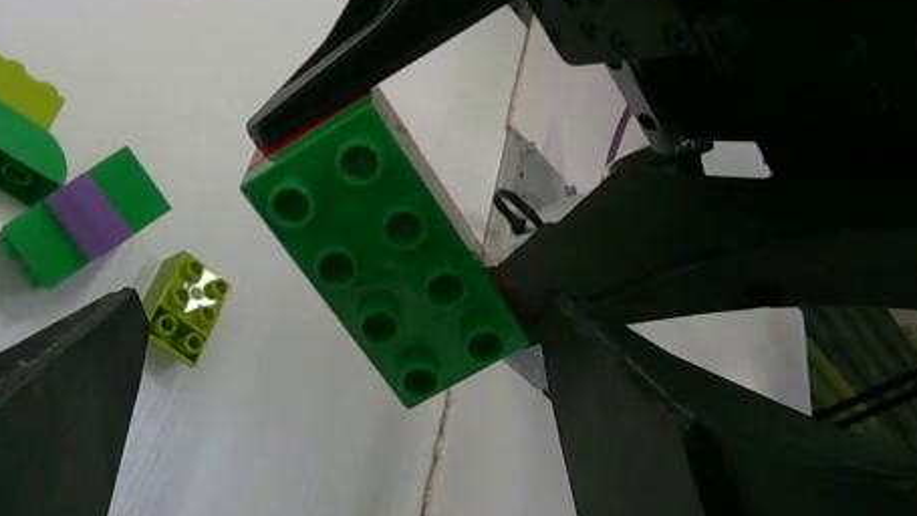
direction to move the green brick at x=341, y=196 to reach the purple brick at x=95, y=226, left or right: left
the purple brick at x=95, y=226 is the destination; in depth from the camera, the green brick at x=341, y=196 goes farther
